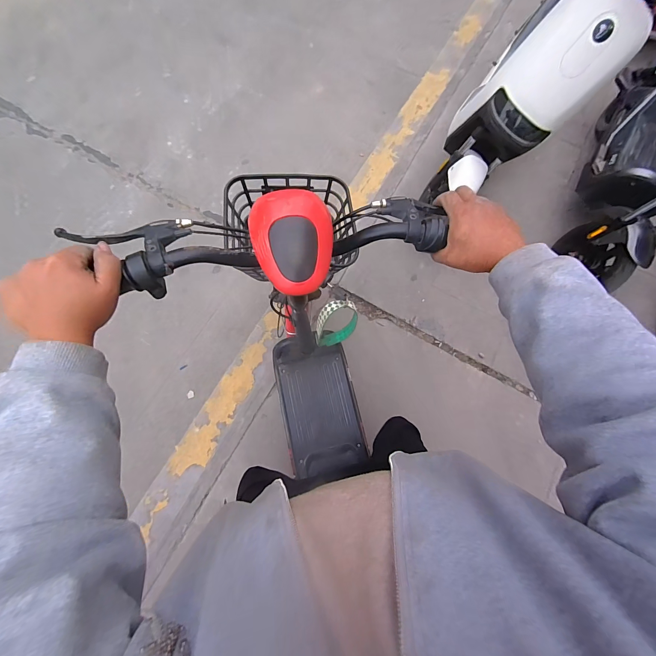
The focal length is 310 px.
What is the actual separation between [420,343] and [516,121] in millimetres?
886

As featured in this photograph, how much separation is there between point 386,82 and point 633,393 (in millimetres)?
2092

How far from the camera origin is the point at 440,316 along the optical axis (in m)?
1.438

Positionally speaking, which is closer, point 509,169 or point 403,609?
point 403,609

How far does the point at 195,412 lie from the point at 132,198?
107.2 centimetres

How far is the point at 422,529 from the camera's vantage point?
0.251 meters

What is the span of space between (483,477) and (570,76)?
120.3 cm

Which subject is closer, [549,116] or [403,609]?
[403,609]

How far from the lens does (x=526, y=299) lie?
1.061 feet

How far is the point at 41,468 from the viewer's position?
263 mm

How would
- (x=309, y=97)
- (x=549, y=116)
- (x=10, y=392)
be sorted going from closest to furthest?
(x=10, y=392), (x=549, y=116), (x=309, y=97)

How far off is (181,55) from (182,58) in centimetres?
2.1

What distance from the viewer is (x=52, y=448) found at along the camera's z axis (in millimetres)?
274

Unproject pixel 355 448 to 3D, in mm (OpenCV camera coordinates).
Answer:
(89, 384, 996)

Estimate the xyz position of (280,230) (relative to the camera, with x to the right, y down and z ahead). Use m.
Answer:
(-0.058, -0.122, 0.385)

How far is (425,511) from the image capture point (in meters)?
0.269

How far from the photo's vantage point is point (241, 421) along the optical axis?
4.208 feet

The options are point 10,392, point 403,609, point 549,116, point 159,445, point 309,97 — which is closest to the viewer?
point 403,609

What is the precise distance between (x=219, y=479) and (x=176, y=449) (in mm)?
203

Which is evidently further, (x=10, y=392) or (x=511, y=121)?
(x=511, y=121)

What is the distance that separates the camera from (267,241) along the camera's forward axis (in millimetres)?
382

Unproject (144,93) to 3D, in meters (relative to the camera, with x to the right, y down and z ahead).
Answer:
(-1.015, -1.304, 1.731)

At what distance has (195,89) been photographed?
68.39 inches
